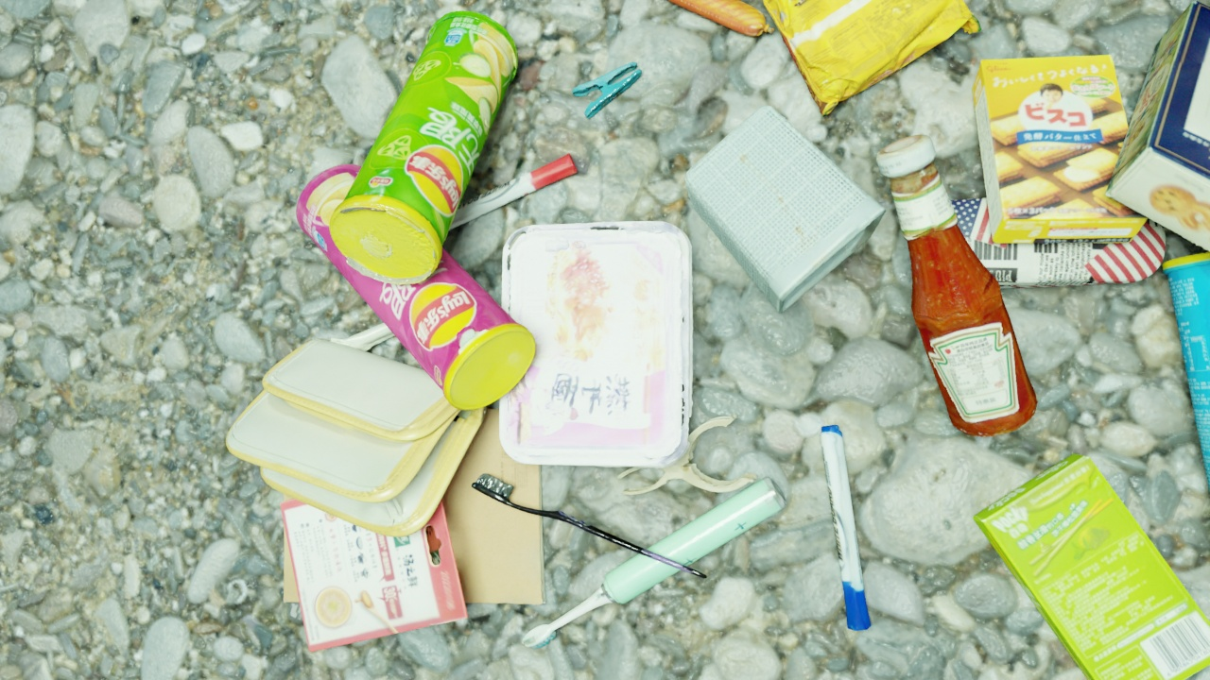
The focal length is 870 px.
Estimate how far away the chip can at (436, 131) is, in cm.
60.6
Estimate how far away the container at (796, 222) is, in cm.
61.0
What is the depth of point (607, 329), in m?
0.606
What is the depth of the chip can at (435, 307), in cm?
62.2
